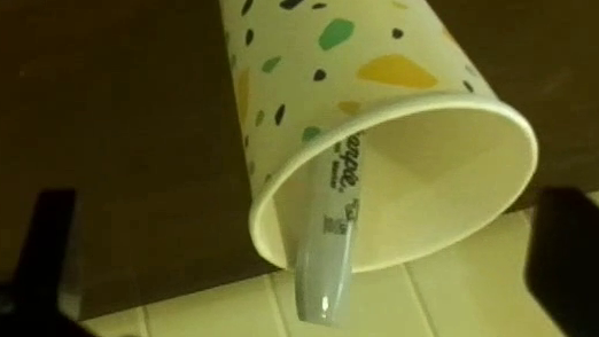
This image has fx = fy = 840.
Measured from the camera, point x=134, y=288 is 19.6 inches away.
From the camera's viewpoint, the closer of point x=94, y=101 and point x=354, y=143 is point x=354, y=143.
The direct distance between point x=134, y=288 and point x=216, y=289 works out to 2.3 inches.
The distance between the camera and point x=216, y=289 comes out to 21.1 inches.
